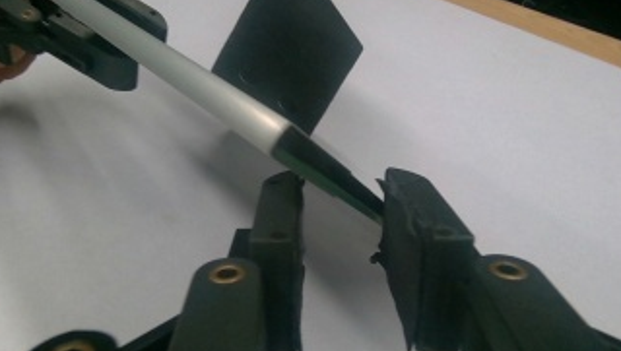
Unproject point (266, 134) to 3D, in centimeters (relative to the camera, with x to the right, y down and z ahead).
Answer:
(-0.9, -0.8, 8.5)

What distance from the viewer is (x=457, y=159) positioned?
252 mm

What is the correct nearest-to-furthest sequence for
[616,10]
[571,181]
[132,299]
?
[132,299], [571,181], [616,10]

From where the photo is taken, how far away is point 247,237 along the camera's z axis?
0.08 meters

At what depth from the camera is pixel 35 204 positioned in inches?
8.87

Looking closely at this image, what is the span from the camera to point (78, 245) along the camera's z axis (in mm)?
207

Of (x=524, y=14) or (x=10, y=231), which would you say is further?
(x=524, y=14)

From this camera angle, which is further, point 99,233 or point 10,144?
point 10,144

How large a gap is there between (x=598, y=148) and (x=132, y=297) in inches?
10.91

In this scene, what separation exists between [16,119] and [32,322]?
16.2 centimetres

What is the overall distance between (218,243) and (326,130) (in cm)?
10.6

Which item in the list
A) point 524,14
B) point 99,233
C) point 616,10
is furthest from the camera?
point 616,10

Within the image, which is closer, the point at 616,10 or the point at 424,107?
the point at 424,107

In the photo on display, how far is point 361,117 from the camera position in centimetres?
28.2

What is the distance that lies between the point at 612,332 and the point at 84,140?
296 millimetres

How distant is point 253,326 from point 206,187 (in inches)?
7.31

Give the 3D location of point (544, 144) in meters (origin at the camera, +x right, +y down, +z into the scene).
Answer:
(0.146, -0.019, 0.263)

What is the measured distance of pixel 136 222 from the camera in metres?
0.22

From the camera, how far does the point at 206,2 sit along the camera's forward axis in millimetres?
415

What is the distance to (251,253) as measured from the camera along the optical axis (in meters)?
0.07

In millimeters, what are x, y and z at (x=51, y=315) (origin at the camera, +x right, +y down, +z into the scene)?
(-112, 60, 180)

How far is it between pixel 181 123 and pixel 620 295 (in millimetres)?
256

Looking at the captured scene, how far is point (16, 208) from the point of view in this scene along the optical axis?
22.3 cm
